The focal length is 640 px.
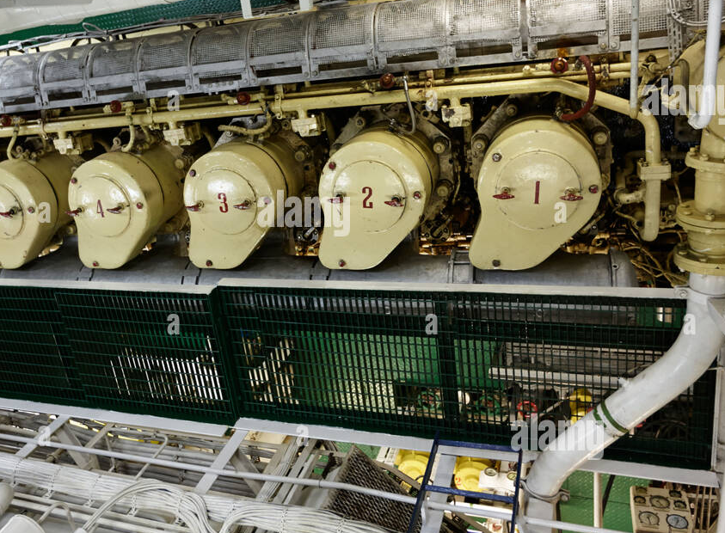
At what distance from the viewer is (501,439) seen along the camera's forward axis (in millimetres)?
3262

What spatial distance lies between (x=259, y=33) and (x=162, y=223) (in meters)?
1.30

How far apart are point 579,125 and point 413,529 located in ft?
6.35

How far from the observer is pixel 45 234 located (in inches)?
151

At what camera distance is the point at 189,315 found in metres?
3.47

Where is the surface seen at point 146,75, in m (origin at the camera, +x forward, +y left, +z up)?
(3.27, 1.14, 1.01)

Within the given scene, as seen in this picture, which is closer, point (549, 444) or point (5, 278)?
point (549, 444)

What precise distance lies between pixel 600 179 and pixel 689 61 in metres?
0.58

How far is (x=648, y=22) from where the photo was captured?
8.64ft

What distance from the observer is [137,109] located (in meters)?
3.46

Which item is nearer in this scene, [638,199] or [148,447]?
[638,199]

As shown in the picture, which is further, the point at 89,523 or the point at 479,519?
the point at 479,519

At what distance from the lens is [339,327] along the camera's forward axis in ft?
10.9

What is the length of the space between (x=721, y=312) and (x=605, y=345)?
588 mm

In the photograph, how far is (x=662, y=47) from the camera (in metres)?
2.69

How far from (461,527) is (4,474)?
2.62 metres

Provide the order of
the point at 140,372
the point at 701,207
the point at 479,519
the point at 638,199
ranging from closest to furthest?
the point at 701,207
the point at 638,199
the point at 140,372
the point at 479,519

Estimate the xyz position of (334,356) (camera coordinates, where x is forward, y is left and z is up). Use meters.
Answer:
(3.39, 0.15, -0.47)

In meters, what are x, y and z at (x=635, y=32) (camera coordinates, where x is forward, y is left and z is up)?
(2.40, -0.98, 0.85)

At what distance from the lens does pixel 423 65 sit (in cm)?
292

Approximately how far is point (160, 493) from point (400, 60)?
2.33 m

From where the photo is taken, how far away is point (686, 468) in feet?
10.2

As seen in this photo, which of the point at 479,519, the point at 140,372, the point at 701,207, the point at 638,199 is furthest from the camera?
the point at 479,519
